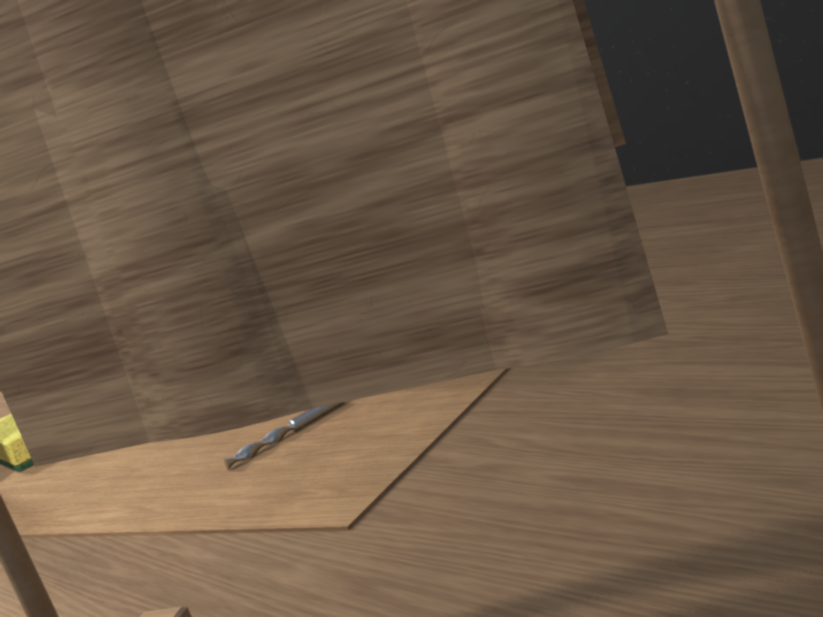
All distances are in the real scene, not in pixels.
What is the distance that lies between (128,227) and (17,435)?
66.7cm

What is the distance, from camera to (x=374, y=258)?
0.388m

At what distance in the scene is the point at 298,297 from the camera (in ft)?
1.321

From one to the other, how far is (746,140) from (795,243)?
88.4 cm

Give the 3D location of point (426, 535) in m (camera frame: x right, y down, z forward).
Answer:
(0.008, 0.128, 0.605)

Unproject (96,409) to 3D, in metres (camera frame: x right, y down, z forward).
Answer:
(-0.132, 0.042, 0.450)

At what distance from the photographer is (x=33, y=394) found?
45.8 centimetres

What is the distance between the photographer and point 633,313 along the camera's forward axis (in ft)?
1.191

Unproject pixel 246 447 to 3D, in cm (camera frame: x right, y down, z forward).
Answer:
(-12.6, 10.7, 82.1)

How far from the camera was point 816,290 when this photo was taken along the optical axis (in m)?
0.352

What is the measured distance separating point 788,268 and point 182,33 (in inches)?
8.86

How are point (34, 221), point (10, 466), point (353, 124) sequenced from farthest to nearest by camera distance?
point (10, 466)
point (34, 221)
point (353, 124)

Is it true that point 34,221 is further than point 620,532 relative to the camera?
No

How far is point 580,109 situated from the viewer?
0.347 m

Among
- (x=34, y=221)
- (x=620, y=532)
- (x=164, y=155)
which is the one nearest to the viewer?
(x=164, y=155)

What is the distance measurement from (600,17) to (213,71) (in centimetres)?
94.8

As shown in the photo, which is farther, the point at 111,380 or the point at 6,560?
the point at 6,560

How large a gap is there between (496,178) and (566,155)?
0.082ft

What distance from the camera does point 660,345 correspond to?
0.765 m

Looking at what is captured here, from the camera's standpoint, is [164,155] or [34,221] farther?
[34,221]

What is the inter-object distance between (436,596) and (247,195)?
245mm

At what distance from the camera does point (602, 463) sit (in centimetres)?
61.6

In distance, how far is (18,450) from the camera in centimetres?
100.3
